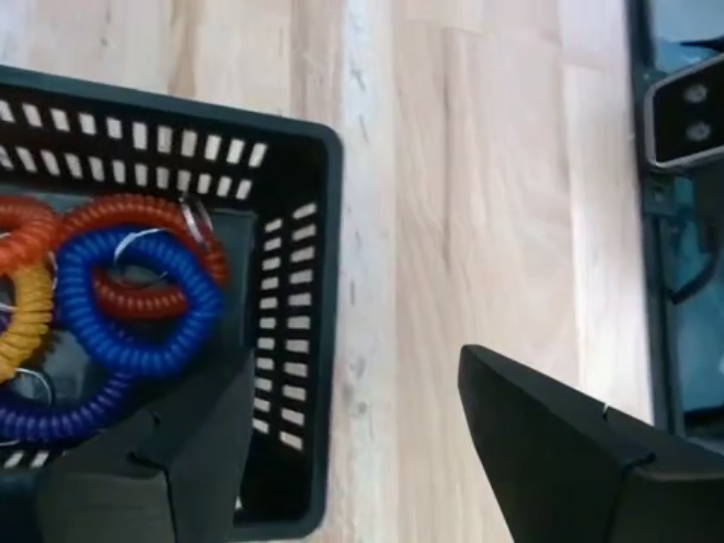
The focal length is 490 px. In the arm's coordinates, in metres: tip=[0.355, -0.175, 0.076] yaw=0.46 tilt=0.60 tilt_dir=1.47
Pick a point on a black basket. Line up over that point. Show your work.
Black basket: pixel (291, 302)
Where the gripper would land: (320, 360)
Offset right in the image ≈ -0.001 m
Offset up in the image ≈ 0.017 m
Image right, in the arm's axes = (cos(yaw), sin(yaw)) = (cos(0.46), sin(0.46)) = (0.896, 0.444)
Image up, in the arm's axes = (-sin(yaw), cos(yaw)) = (-0.444, 0.896)
Move = offset right × image right + offset up × image up = -0.001 × (0.896, 0.444) + 0.017 × (-0.444, 0.896) = (-0.008, 0.015) m
Target = tip + move = (0.355, -0.175) + (-0.008, 0.015) = (0.347, -0.160) m
Length of the move = √((-0.008)² + 0.015²) = 0.017 m
Already lined up (within 0.02 m)? 0.017 < 0.02, so yes
